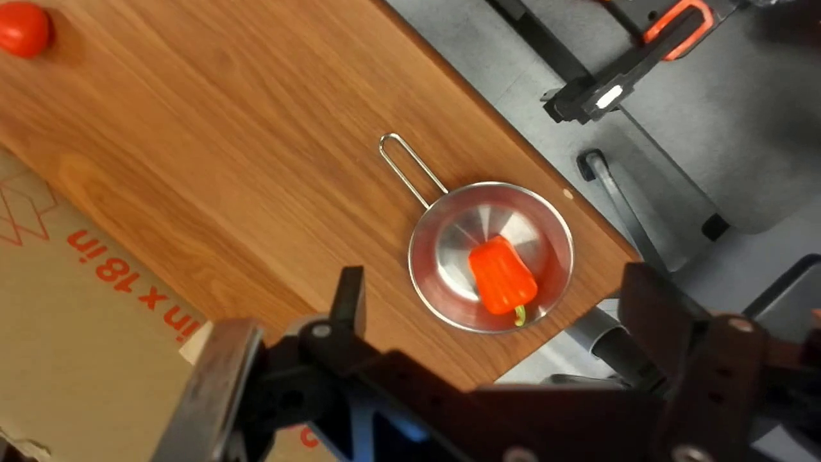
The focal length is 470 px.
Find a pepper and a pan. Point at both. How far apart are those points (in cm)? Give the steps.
Pepper: at (502, 274), depth ~ 38.7 cm
Pan: at (457, 253), depth ~ 42.3 cm
Difference across the image ~ 3.7 cm
Depth difference = 42.3 - 38.7 = 3.6 cm
Distance = sqrt(difference across the image**2 + depth difference**2) = sqrt(3.7**2 + 3.6**2) = 5.2 cm
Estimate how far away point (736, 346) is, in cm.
10.6
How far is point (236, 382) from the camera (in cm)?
9.5
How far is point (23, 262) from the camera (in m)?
0.43
